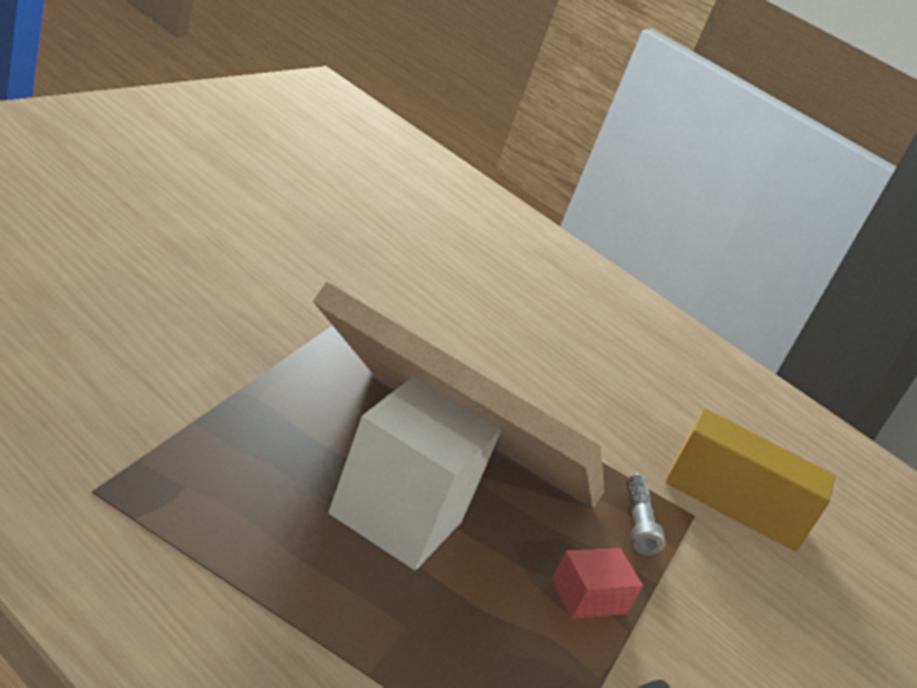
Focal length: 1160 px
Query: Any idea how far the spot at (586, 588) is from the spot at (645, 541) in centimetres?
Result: 8.0
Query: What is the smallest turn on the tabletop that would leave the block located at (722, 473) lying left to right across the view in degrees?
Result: 24
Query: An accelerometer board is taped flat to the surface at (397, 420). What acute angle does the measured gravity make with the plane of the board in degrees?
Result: 90
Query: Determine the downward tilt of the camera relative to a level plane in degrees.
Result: 32
